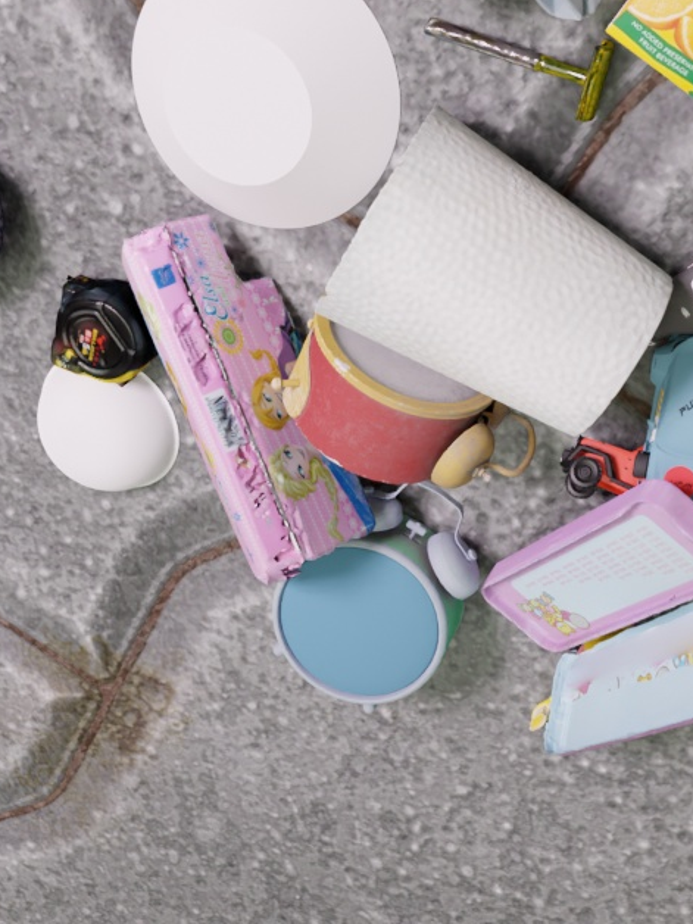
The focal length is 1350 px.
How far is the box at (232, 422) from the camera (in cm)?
84.8
